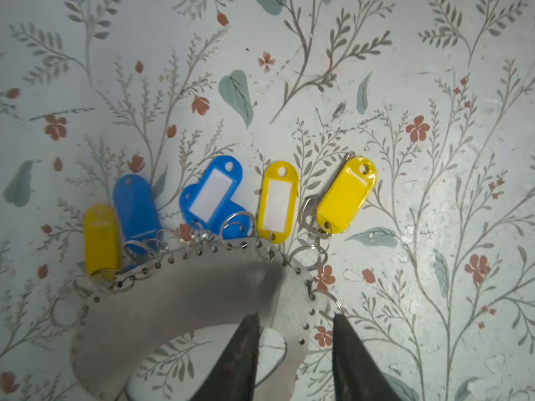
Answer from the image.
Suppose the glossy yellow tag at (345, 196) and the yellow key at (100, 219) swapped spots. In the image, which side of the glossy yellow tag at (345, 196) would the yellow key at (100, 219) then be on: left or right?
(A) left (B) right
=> B
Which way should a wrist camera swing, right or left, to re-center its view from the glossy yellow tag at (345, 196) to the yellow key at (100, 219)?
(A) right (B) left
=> B
